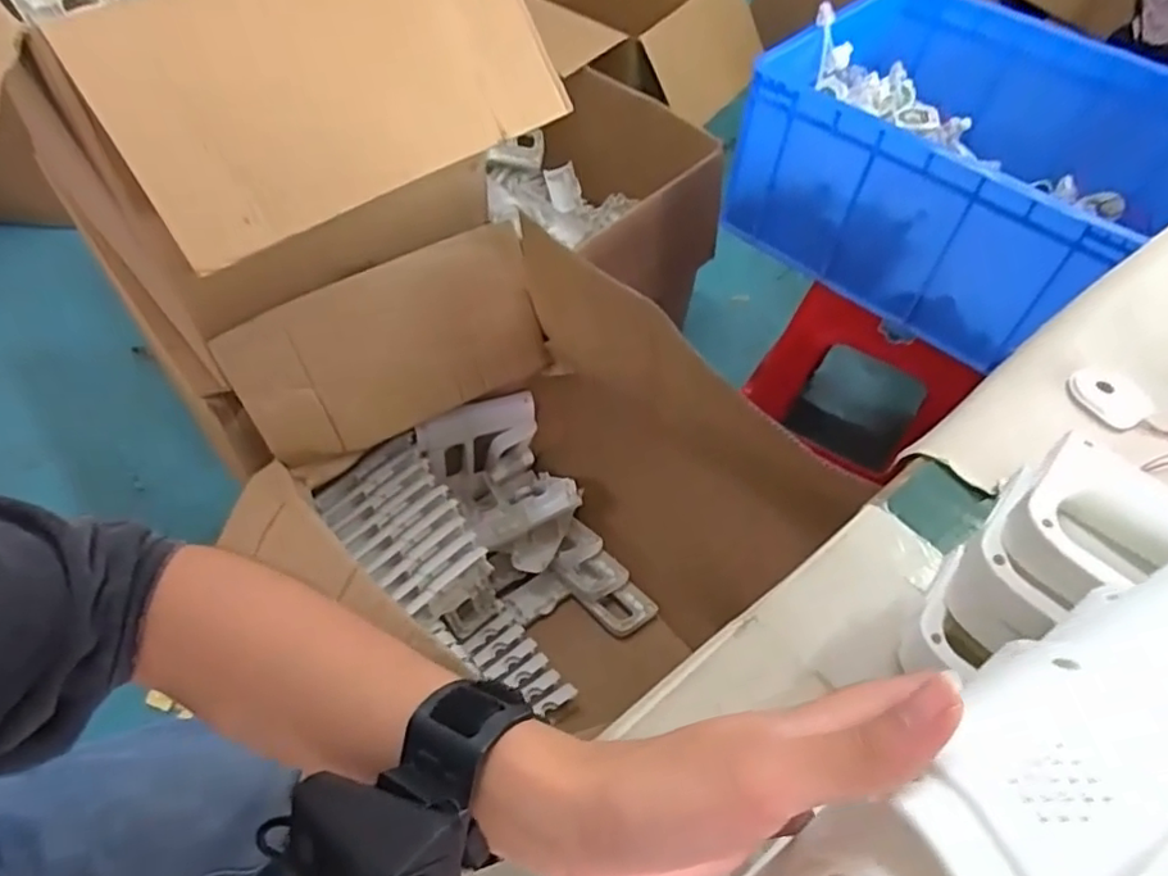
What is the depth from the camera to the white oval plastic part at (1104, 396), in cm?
56.9
